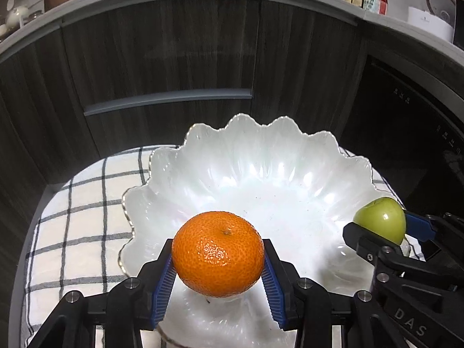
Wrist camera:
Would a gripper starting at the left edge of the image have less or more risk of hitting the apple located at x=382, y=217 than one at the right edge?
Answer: less
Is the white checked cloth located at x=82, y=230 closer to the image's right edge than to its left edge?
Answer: no
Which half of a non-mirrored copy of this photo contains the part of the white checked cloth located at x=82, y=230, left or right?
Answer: left
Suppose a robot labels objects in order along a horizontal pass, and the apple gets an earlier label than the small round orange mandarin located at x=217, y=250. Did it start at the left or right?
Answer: right
